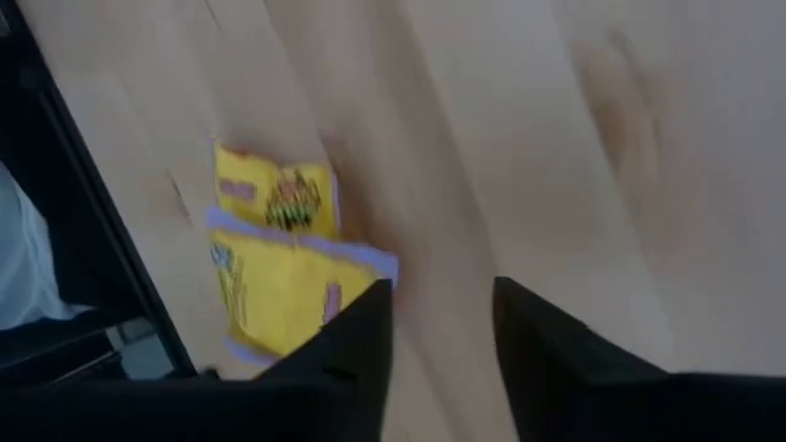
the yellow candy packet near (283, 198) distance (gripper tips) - 73 millimetres
